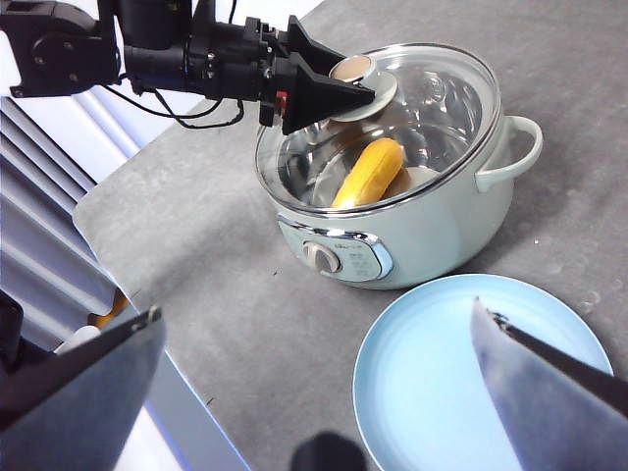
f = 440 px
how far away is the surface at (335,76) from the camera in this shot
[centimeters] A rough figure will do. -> 39 centimeters.
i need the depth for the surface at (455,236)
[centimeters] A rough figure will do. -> 39 centimeters.
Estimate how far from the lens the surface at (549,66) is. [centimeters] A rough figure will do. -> 59 centimeters.
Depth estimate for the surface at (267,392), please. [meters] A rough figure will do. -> 0.44 meters.
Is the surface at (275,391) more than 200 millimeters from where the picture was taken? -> Yes.
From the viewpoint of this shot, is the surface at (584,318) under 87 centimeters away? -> Yes.
